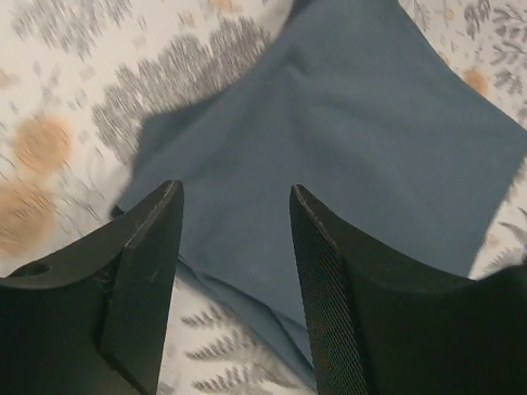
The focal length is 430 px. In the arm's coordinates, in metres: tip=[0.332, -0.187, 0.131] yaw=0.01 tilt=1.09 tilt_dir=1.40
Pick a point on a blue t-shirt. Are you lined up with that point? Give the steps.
Blue t-shirt: pixel (354, 125)
Going straight down, the gripper lands at: (171, 202)
Offset right in the picture: about 0.106 m
Offset up in the picture: about 0.049 m
Picture right, in the arm's axes = (cos(yaw), sin(yaw)) = (cos(0.01), sin(0.01)) = (1.000, 0.010)
Picture up, in the arm's axes = (-sin(yaw), cos(yaw)) = (-0.010, 1.000)
Move = offset right * picture right + offset up * picture up = 0.106 * (1.000, 0.010) + 0.049 * (-0.010, 1.000) = (0.106, 0.050) m
Target = tip + move = (0.332, -0.187) + (0.106, 0.050) = (0.438, -0.137) m
Length of the move = sqrt(0.106^2 + 0.050^2) = 0.117 m
Lined up (within 0.02 m)? 0.117 >= 0.02, so no
